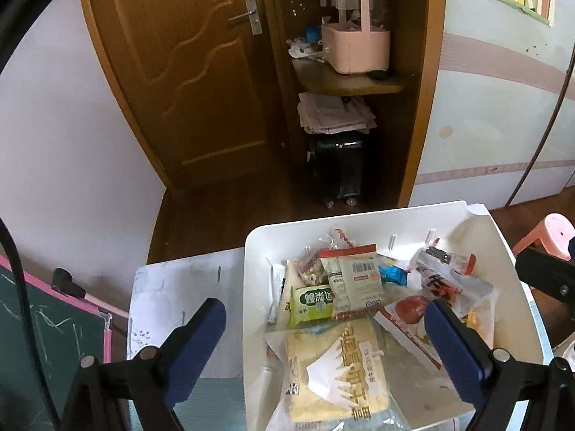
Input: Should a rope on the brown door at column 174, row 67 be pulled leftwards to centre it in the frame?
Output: no
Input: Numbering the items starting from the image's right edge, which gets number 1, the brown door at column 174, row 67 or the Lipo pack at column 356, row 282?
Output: the Lipo pack
